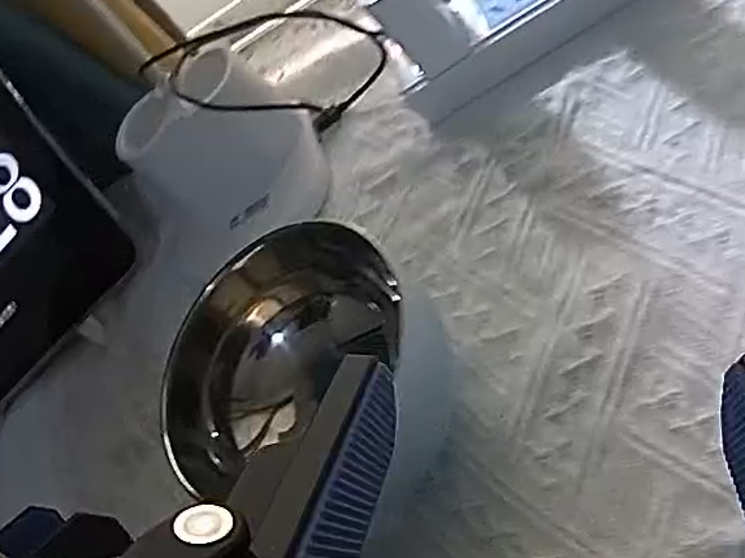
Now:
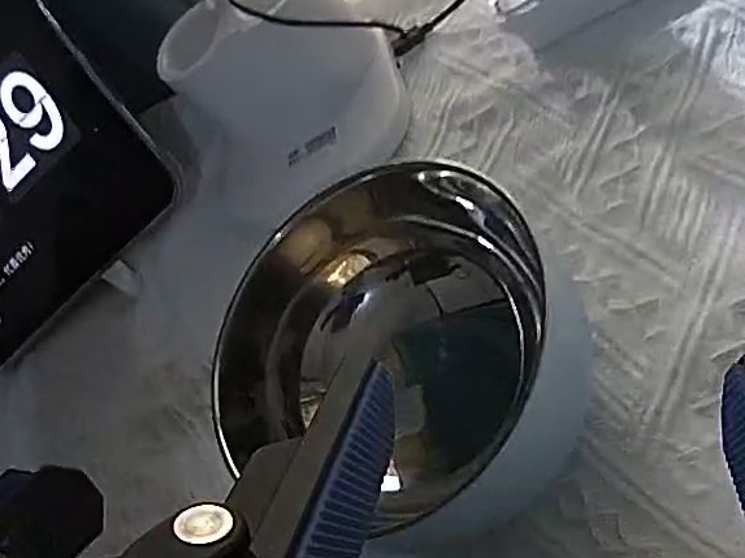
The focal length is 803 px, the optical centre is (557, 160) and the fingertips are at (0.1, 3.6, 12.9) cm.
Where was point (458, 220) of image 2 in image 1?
[339, 269]
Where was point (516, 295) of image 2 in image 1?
[384, 327]
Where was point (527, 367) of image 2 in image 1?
[394, 386]
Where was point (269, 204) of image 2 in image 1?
[209, 262]
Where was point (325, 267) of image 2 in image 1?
[246, 310]
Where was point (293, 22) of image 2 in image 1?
[227, 108]
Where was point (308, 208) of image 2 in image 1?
[233, 263]
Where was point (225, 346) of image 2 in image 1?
[170, 380]
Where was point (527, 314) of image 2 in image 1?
[392, 342]
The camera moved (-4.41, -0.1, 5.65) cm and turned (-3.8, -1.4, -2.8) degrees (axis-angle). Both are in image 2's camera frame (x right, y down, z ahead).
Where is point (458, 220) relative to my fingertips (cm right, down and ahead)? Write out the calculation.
Match in image 1: (339, 269)
Lens distortion: small
Corrected for the turn = (339, 269) rotated by (3.8, 1.4, 2.8) degrees = (358, 205)
Disparity in x = 358 - 458 = -100 px
Pixels from centre = 358 - 557 = -199 px
Depth = (focal length * move right - pixels from centre * move ahead) / disparity = (803 * (-4.41) - (-199) * 5.65) / (-100) = (-3541.23 - (-1124.35)) / (-100) = -2416.88 / (-100) = 24.2 cm
Right of the camera = (x - centre x) * depth / focal length = (458 - 557) * 24.2 / 803 = -3.0 cm
Down from the camera = (y - centre y) * depth / focal length = (220 - 160) * 24.2 / 803 = 1.8 cm
From the fingertips = (right, down, depth) - fingertips = (-3.0, 1.8, 24.2) - (0.1, 3.6, 12.9) = (-3.1, -1.8, 11.3) cm
Between the fingers? no
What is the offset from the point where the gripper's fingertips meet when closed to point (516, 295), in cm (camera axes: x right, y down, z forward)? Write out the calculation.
Match in image 1: (384, 327)
Lens distortion: small
Corrected for the turn = (384, 327) rotated by (3.8, 1.4, 2.8) degrees = (400, 263)
Disparity in x = 400 - 516 = -116 px
Pixels from centre = 400 - 557 = -157 px
Depth = (focal length * move right - pixels from centre * move ahead) / disparity = (803 * (-4.41) - (-157) * 5.65) / (-116) = (-3541.23 - (-887.05)) / (-116) = -2654.18 / (-116) = 22.9 cm
Right of the camera = (x - centre x) * depth / focal length = (516 - 557) * 22.9 / 803 = -1.2 cm
Down from the camera = (y - centre y) * depth / focal length = (295 - 160) * 22.9 / 803 = 3.8 cm
From the fingertips = (right, down, depth) - fingertips = (-1.2, 3.8, 22.9) - (0.1, 3.6, 12.9) = (-1.3, 0.2, 10.0) cm
Between the fingers? no
